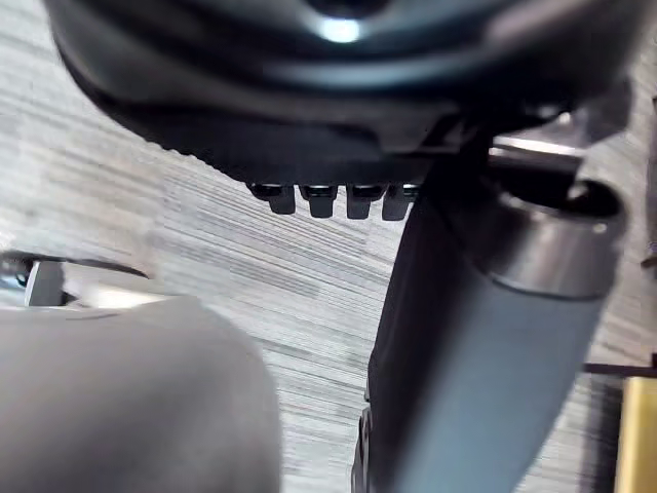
Order pixel (590,418) and pixel (49,375) by distance to the camera: which is closest? Tell me briefly.

The nearer one is pixel (49,375).

am i right that pixel (330,146) is further from camera than pixel (7,87)

no

Report the depth value at pixel (168,393). [millimetres] No need to be exact. Tell me briefly.

Roughly 168 millimeters.

